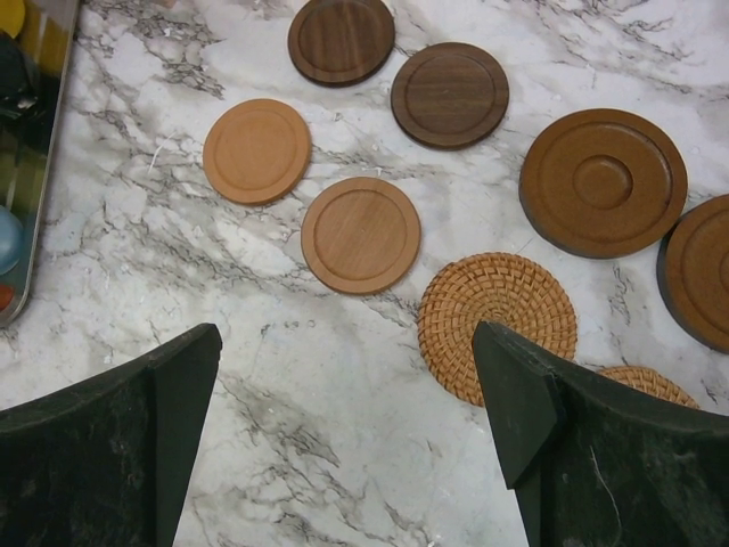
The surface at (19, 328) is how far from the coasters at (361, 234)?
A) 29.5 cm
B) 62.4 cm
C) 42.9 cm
A
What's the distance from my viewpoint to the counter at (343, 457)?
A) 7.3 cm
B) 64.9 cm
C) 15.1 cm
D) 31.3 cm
D
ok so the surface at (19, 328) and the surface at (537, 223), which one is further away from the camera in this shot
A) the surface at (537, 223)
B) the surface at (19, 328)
B
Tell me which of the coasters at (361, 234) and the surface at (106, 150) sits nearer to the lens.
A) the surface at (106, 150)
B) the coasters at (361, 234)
B
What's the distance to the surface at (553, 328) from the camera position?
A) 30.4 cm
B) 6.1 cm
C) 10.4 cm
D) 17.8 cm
A
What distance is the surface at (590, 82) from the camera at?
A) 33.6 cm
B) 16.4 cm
A
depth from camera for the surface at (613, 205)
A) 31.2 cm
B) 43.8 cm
A
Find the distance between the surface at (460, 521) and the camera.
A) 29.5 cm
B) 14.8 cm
A
